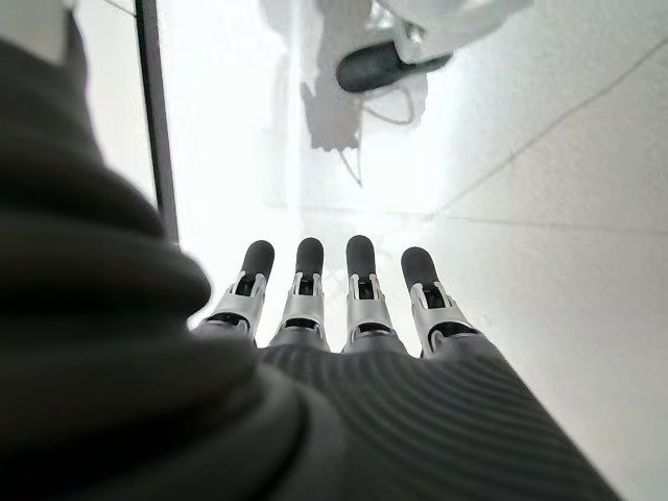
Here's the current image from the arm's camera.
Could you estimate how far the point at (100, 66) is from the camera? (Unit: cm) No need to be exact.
43 cm.
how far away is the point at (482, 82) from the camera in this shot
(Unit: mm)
448 mm.
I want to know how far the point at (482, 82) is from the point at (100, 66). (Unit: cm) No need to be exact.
54 cm.
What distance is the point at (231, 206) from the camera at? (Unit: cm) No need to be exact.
57 cm.
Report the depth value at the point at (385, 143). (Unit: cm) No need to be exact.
50 cm.
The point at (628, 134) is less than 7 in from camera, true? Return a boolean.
False
